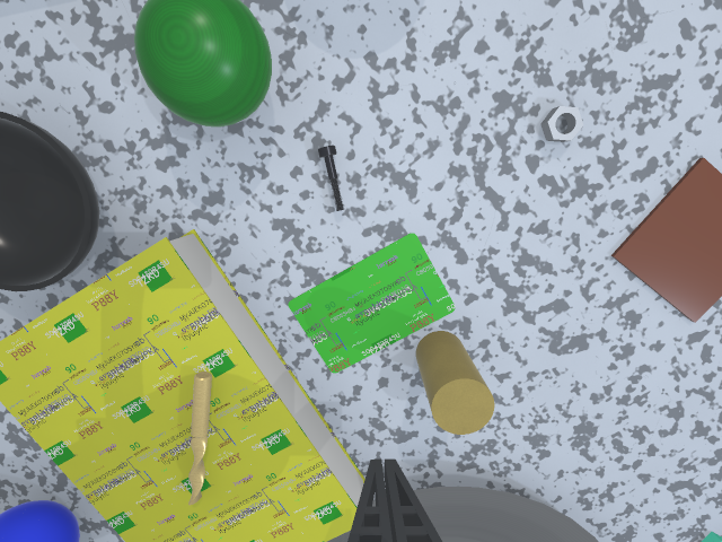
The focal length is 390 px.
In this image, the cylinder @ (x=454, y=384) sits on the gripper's right.
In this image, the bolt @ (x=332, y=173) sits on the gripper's left.
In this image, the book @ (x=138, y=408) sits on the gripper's left.
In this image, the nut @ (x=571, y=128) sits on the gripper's right.
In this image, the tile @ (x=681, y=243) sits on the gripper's right.
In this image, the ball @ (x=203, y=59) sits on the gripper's left.
